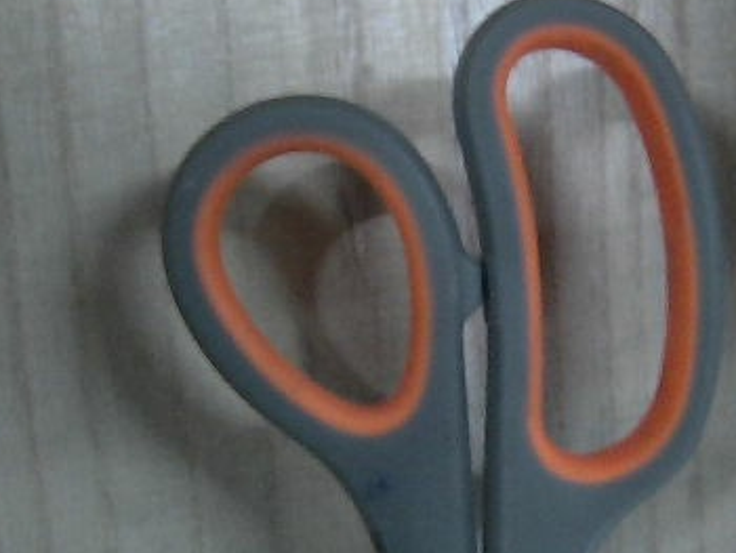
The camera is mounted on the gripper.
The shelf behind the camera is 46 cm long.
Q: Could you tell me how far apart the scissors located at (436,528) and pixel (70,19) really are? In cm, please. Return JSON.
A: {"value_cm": 9.6}
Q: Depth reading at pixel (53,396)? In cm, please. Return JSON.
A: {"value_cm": 16.1}
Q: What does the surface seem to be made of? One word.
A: Wood
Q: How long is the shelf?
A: The shelf is 46 cm long.
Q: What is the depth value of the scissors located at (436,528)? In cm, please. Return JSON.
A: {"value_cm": 13.6}
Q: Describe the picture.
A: A close-up shows the grey and orange handles of a pair of scissors on a pale, wood-look surface.
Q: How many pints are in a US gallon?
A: There are 8 pints in a US gallon.
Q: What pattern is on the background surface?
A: It has faint streaks of grain running along it.
